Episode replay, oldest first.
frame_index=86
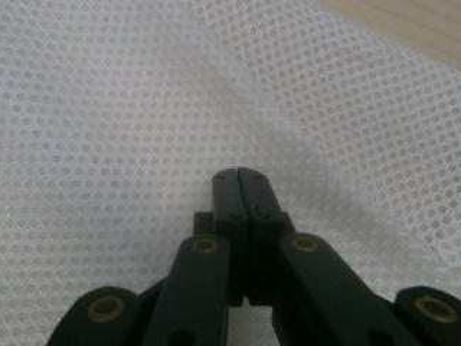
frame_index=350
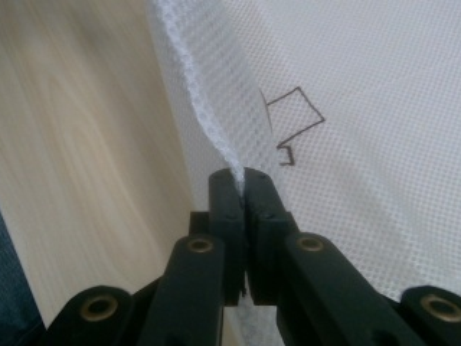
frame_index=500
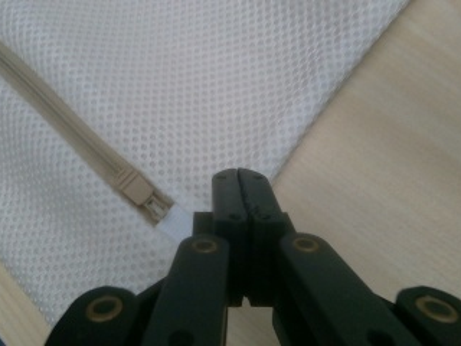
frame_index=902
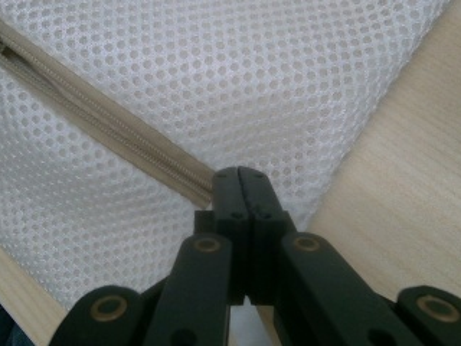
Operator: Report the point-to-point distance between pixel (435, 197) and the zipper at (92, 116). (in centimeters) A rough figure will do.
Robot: I'd say 12 cm.
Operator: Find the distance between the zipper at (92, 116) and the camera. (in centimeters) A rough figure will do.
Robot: Somewhere near 12 cm.
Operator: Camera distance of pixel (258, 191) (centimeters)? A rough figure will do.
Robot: That's 9 cm.
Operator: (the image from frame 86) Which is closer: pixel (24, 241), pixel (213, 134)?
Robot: Pixel (24, 241), by the look of it.
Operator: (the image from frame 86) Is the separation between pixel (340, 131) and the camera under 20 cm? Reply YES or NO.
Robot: YES
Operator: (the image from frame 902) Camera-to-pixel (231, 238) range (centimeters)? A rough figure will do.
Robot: Looks like 7 cm.
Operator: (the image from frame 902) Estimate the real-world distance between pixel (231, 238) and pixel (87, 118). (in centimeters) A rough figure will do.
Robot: Around 8 cm.
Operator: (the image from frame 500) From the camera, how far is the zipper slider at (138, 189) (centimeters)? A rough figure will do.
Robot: Roughly 14 cm.
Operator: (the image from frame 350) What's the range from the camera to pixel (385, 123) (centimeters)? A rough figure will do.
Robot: Maybe 24 cm.
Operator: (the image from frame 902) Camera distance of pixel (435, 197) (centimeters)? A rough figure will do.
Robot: It's roughly 11 cm from the lens.
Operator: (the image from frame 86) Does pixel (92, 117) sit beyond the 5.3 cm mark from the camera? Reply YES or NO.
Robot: YES
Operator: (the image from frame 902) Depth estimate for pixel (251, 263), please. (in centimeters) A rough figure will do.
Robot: 8 cm or so.
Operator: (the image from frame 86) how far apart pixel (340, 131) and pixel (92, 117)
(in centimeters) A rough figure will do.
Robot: Looks like 11 cm.
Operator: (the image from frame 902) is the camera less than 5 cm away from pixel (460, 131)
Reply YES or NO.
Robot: NO
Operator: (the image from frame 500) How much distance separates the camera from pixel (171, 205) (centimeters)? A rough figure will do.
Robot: Its depth is about 14 cm.
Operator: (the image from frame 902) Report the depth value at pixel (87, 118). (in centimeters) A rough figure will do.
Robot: About 12 cm from the camera.
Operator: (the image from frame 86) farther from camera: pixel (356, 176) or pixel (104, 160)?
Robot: That's pixel (356, 176).
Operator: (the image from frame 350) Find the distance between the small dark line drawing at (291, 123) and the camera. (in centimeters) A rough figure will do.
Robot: Approximately 23 cm.
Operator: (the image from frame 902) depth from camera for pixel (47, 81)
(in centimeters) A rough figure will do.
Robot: Estimated at 12 cm.
